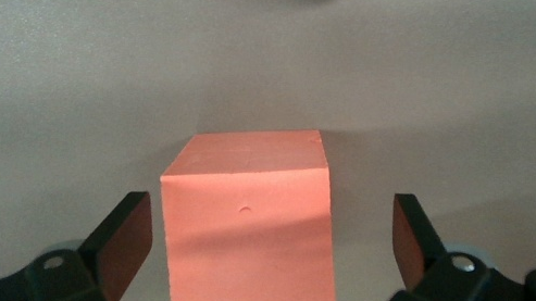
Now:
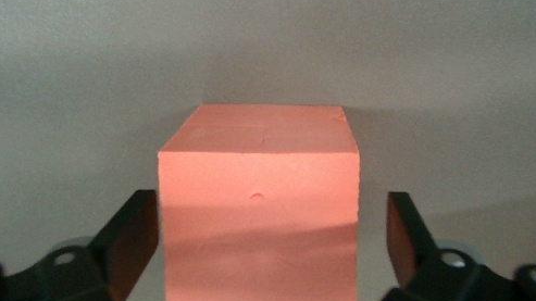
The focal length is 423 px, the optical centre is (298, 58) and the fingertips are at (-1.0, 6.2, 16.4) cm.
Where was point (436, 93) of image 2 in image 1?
[400, 114]
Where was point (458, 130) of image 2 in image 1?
[422, 145]
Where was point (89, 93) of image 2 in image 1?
[96, 130]
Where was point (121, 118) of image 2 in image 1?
[124, 151]
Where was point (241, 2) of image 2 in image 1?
[227, 44]
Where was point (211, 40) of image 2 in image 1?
[202, 78]
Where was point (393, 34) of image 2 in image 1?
[359, 64]
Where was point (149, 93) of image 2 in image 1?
[149, 127]
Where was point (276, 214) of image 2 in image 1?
[261, 224]
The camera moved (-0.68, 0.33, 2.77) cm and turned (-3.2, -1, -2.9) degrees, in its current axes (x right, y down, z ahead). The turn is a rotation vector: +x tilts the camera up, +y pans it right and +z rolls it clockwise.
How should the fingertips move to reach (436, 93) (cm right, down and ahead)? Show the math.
Match in image 1: (400, 114)
Lens distortion: small
Corrected for the turn = (400, 114) rotated by (3.2, 1, 2.9) degrees = (405, 96)
Disparity in x = 405 − 436 = -31 px
Pixels from centre = 405 − 298 = 107 px
Depth = (focal length × move right − pixels from centre × move ahead) ÷ disparity = (423 × (-0.68) − 107 × 2.77) ÷ (-31) = (-287.64 − 296.39) ÷ (-31) = -584.03 ÷ (-31) = 18.8 cm
Right of the camera = (x − centre x) × depth ÷ focal length = (436 − 298) × 18.8 ÷ 423 = 6.1 cm
Down from the camera = (y − centre y) × depth ÷ focal length = (93 − 58) × 18.8 ÷ 423 = 1.6 cm
From the fingertips = (right, down, depth) − fingertips = (6.1, 1.6, 18.8) − (-1.0, 6.2, 16.4) = (7.1, -4.6, 2.4) cm
If I closed now, would that point be between the fingertips? no
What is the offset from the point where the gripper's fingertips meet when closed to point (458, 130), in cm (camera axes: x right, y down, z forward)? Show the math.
Match in image 1: (422, 145)
Lens distortion: small
Corrected for the turn = (422, 145) rotated by (3.2, 1, 2.9) degrees = (425, 127)
Disparity in x = 425 − 458 = -33 px
Pixels from centre = 425 − 298 = 127 px
Depth = (focal length × move right − pixels from centre × move ahead) ÷ disparity = (423 × (-0.68) − 127 × 2.77) ÷ (-33) = (-287.64 − 351.79) ÷ (-33) = -639.43 ÷ (-33) = 19.4 cm
Right of the camera = (x − centre x) × depth ÷ focal length = (458 − 298) × 19.4 ÷ 423 = 7.3 cm
Down from the camera = (y − centre y) × depth ÷ focal length = (130 − 58) × 19.4 ÷ 423 = 3.3 cm
From the fingertips = (right, down, depth) − fingertips = (7.3, 3.3, 19.4) − (-1.0, 6.2, 16.4) = (8.3, -2.9, 3.0) cm
If I closed now, would that point be between the fingertips? no
